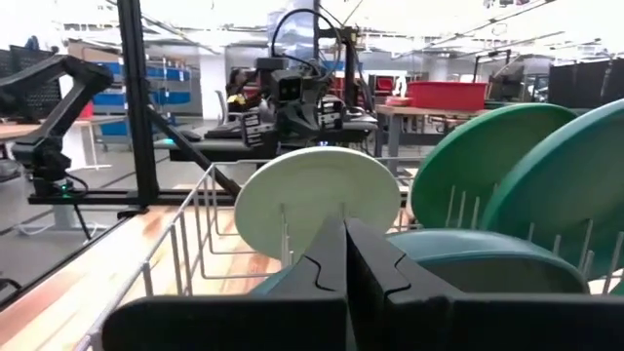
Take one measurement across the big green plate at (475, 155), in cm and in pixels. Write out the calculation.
Actual size ≈ 23.4 cm
Opposite edges: (419, 222), (532, 103)
Apparent size = √((532 - 419)² + (222 - 103)²) = 164 px
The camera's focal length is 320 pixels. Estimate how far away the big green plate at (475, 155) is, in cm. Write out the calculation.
Distance from the camera = focal length · actual size / apparent size = 320 · 23.4 / 164 = 45.7 cm
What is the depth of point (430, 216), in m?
0.520
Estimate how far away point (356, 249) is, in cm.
8.1
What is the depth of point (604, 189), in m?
0.349
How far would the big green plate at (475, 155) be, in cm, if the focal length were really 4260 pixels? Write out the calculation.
Distance from the camera = focal length · actual size / apparent size = 4260 · 23.4 / 164 = 607.8 cm
